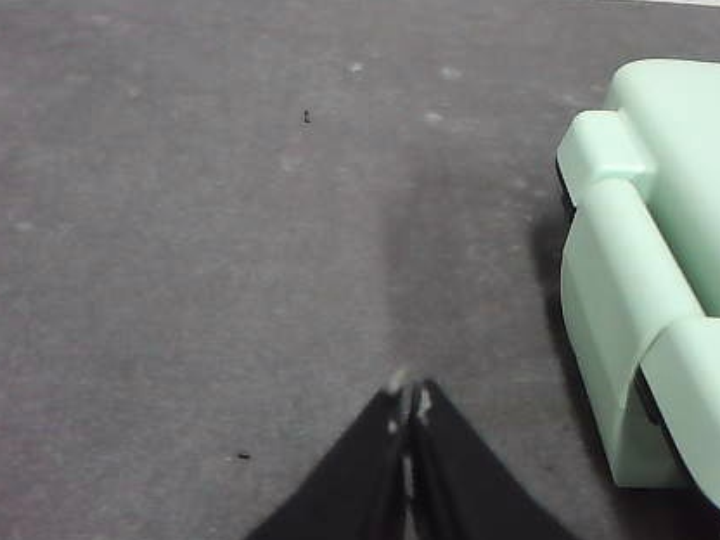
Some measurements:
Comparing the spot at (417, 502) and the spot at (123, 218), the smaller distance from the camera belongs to the spot at (417, 502).
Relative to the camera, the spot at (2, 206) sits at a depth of 36.0cm.
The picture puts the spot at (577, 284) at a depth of 27.7cm.
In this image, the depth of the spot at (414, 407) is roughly 11.3cm.
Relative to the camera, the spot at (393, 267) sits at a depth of 34.1cm.
